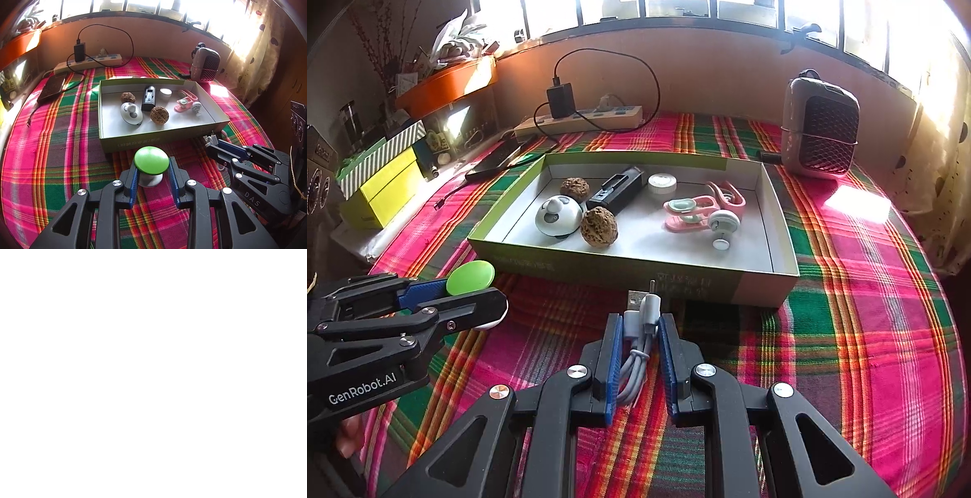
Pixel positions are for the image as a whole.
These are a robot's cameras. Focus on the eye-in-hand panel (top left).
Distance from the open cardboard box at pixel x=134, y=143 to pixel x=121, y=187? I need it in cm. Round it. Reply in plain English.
Between pixel x=121, y=187 and the open cardboard box at pixel x=134, y=143, the distance is 8 cm.
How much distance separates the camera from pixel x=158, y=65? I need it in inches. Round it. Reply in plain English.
Relative to the camera, pixel x=158, y=65 sits at a depth of 17 in.
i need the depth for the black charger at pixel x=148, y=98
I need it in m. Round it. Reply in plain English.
In this image, the depth of the black charger at pixel x=148, y=98 is roughly 0.22 m.
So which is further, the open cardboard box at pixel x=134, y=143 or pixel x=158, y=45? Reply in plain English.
Between the open cardboard box at pixel x=134, y=143 and pixel x=158, y=45, the greater distance from the camera belongs to pixel x=158, y=45.
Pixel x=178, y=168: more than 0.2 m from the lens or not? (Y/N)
N.
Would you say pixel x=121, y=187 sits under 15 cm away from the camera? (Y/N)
Y.
